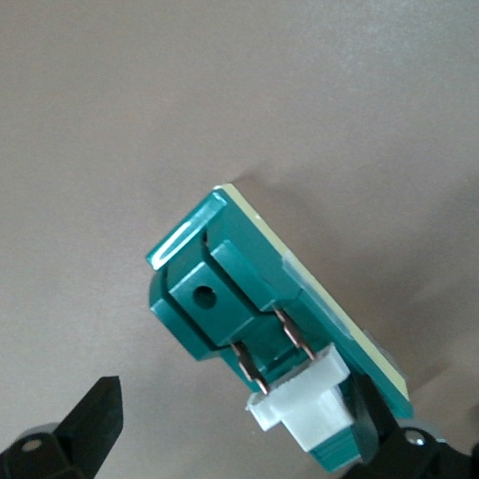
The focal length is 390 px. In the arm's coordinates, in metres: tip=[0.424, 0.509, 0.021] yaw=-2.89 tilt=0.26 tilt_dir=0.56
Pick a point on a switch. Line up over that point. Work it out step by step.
Switch: pixel (268, 340)
Spot straight below the gripper: (250, 355)
Offset right in the image ≈ 0.016 m
Offset up in the image ≈ 0.024 m
Image right, in the arm's axes = (cos(yaw), sin(yaw)) = (cos(-2.89), sin(-2.89)) = (-0.969, -0.249)
Image up, in the arm's axes = (-sin(yaw), cos(yaw)) = (0.249, -0.969)
Move = offset right × image right + offset up × image up = 0.016 × (-0.969, -0.249) + 0.024 × (0.249, -0.969) = (-0.010, -0.027) m
Goal = tip + move = (0.424, 0.509) + (-0.010, -0.027) = (0.414, 0.482) m
Length of the move = √((-0.010)² + (-0.027)²) = 0.029 m
Lined up before moving (within 0.02 m)? 0.029 ≥ 0.02, so no
